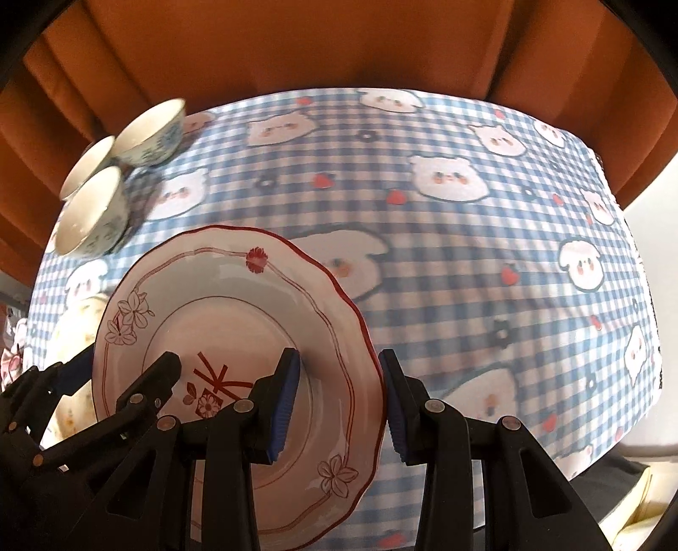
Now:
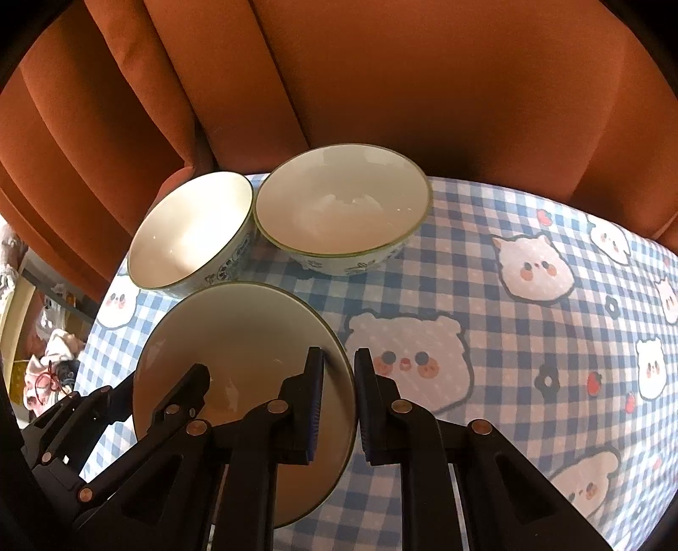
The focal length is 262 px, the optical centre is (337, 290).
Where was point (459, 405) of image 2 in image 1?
[197, 206]
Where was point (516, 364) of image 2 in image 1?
[239, 178]
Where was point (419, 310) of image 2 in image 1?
[187, 170]
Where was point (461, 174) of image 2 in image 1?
[244, 96]
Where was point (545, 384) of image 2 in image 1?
[262, 185]
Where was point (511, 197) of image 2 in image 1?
[278, 97]
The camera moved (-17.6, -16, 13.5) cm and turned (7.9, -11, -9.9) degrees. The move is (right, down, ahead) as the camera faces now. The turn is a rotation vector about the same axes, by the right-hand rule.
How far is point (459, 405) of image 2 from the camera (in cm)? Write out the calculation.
In image 1: (197, 206)
Lens distortion: too large to triangulate
Estimated depth ~ 15.6 cm
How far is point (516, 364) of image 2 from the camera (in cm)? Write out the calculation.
In image 1: (239, 178)
Lens distortion: too large to triangulate
Estimated depth ~ 16.2 cm
